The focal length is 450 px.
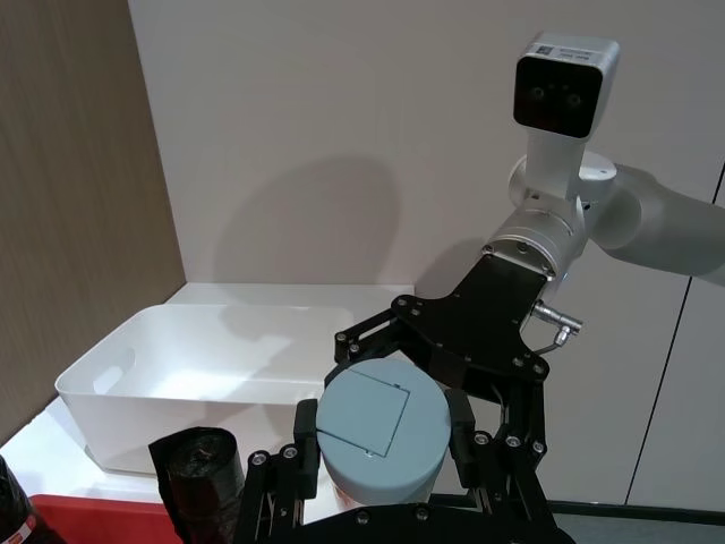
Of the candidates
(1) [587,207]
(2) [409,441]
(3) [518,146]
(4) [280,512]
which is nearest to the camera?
(4) [280,512]

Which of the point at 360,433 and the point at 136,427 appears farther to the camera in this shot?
the point at 136,427

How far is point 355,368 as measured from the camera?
17.9cm

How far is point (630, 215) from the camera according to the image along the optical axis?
375 millimetres

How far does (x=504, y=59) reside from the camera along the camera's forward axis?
73.2cm

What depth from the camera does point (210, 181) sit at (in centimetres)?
85.5

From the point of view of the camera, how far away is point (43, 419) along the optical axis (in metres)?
0.570

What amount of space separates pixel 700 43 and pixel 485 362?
0.781 m

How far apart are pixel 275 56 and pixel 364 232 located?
347mm

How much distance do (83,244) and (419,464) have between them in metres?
0.671

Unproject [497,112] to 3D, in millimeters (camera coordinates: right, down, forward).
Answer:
(229, -263, 763)

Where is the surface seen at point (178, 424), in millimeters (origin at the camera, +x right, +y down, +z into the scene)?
(-183, 155, 437)

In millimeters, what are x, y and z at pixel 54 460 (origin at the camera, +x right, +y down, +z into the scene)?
(-356, 223, 509)

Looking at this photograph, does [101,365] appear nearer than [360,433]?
No

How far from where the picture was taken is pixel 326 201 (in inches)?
33.30

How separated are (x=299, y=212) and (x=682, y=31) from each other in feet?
2.290

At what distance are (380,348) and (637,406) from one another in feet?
3.221

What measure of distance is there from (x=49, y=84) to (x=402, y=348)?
628 millimetres

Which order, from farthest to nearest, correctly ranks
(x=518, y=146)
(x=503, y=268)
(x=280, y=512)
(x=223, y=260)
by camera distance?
(x=223, y=260) > (x=518, y=146) > (x=503, y=268) > (x=280, y=512)

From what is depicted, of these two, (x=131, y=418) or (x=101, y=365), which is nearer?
(x=131, y=418)

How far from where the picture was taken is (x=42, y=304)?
588mm

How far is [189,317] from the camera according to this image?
612 millimetres

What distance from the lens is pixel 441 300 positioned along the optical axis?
10.10 inches
